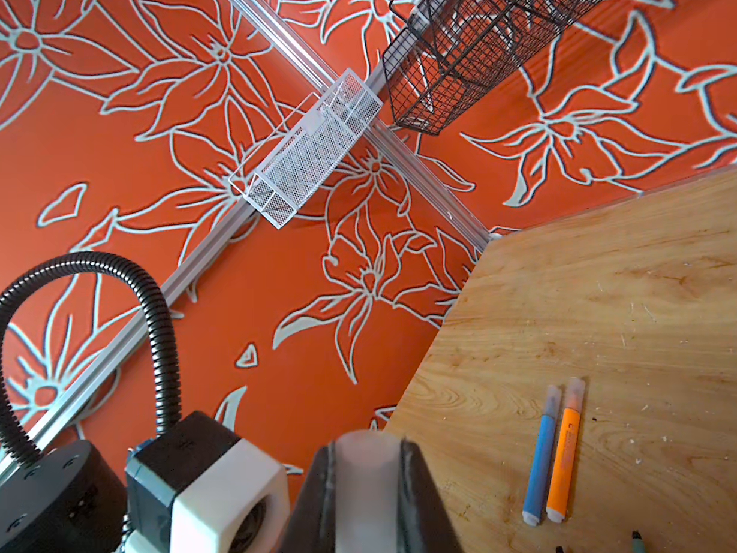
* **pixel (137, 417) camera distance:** 637 mm
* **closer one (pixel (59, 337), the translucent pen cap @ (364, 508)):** the translucent pen cap @ (364, 508)
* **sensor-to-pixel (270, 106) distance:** 767 mm
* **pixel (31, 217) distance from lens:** 606 mm
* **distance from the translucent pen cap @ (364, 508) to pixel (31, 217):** 746 mm
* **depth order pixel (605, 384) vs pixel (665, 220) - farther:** pixel (665, 220)
